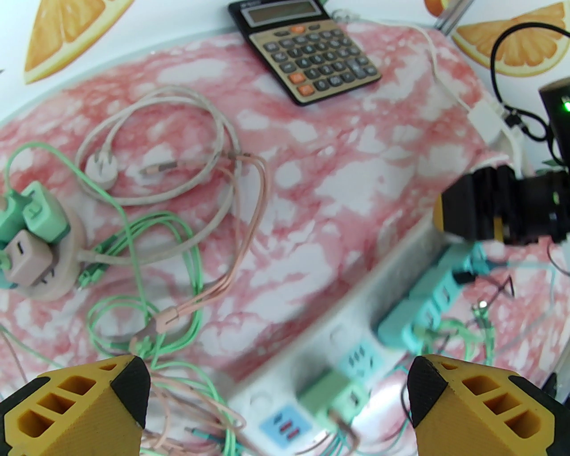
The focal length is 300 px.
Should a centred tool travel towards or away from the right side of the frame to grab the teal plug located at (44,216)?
Away from.
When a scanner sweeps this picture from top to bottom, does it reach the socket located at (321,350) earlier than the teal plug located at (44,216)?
No.
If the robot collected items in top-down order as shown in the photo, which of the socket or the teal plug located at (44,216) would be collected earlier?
The teal plug.
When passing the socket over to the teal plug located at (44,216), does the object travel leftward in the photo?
Yes.
